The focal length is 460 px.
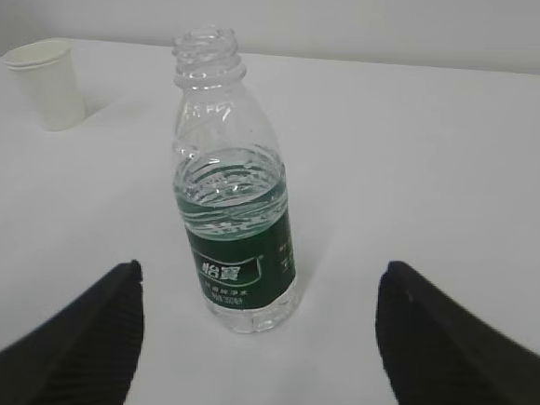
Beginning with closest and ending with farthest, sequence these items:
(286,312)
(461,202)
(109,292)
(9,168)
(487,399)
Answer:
(487,399) → (109,292) → (286,312) → (461,202) → (9,168)

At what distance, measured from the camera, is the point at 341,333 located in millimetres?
272

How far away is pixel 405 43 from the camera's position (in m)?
0.566

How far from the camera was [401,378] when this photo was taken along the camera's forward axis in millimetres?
107

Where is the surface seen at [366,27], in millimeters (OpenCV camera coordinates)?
(122, -222, 574)

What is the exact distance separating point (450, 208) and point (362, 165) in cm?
8.6

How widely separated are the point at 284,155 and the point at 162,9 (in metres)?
0.405

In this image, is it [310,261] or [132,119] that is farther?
[132,119]

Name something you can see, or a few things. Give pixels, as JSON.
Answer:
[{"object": "Yibao mineral water", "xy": [234, 209]}]

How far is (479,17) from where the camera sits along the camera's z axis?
0.512 meters

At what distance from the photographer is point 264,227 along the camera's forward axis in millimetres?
231

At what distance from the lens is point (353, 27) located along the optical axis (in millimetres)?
582

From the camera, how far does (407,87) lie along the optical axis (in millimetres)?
509

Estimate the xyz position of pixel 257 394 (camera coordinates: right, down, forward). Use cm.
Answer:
(-0.7, 10.2, 24.8)

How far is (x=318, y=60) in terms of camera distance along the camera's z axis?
1.978ft

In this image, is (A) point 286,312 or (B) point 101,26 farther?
(B) point 101,26

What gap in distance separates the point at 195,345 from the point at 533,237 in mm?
231

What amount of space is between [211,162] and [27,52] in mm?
423
